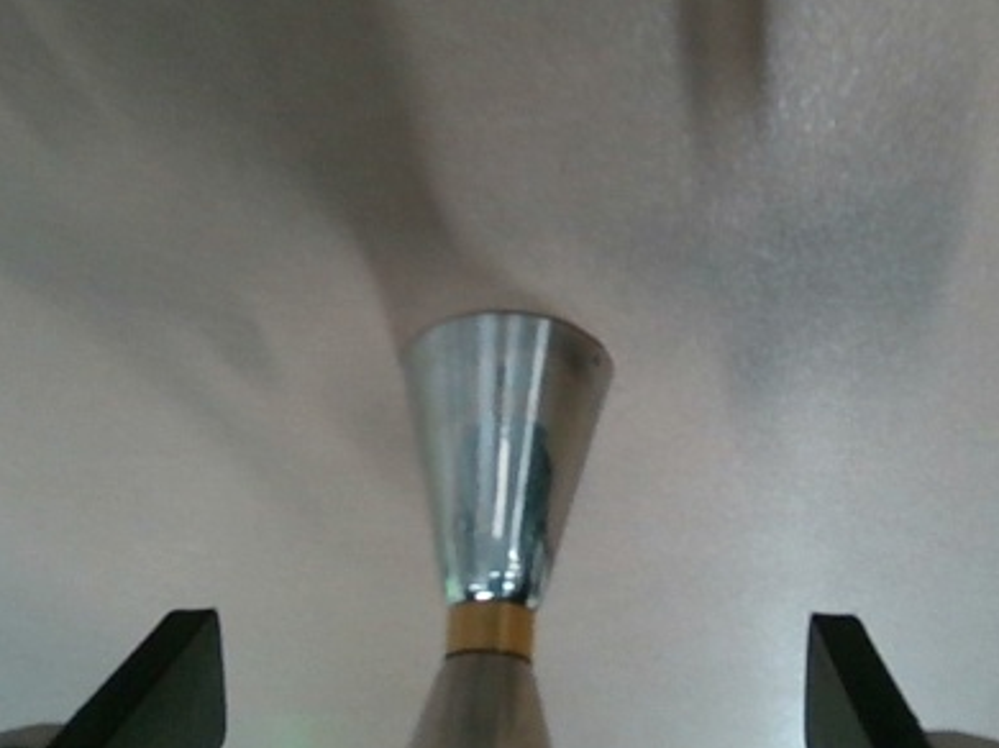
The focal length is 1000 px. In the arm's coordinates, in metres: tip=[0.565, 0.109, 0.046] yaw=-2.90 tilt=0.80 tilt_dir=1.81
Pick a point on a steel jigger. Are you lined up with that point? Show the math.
Steel jigger: at (498, 485)
Where the gripper would land, going straight down: (522, 397)
Offset right in the picture ≈ -0.002 m
Offset up in the picture ≈ 0.015 m (measured in the arm's xy plane; from this camera angle, the point appears below the landing spot)
Picture right, in the arm's axes = (cos(yaw), sin(yaw)) = (cos(-2.90), sin(-2.90)) = (-0.971, -0.239)
Picture up, in the arm's axes = (-sin(yaw), cos(yaw)) = (0.239, -0.971)
Move = offset right · picture right + offset up · picture up = -0.002 · (-0.971, -0.239) + 0.015 · (0.239, -0.971) = (0.006, -0.014) m
New position = tip + move = (0.565, 0.109) + (0.006, -0.014) = (0.571, 0.095) m
Length of the move = √(0.006² + (-0.014)²) = 0.015 m
Lined up (within 0.02 m)? 0.015 < 0.02, so yes
